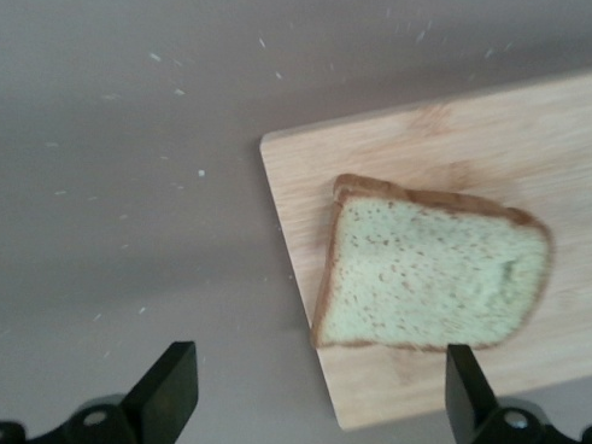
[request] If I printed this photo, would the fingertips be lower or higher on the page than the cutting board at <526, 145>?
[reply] Lower.
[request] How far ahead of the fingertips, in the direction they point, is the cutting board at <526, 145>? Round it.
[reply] Approx. 12 centimetres.
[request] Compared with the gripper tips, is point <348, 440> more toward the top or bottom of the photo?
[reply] Bottom.
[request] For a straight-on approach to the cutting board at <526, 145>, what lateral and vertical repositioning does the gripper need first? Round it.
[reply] 11 centimetres to the right / 7 centimetres up.
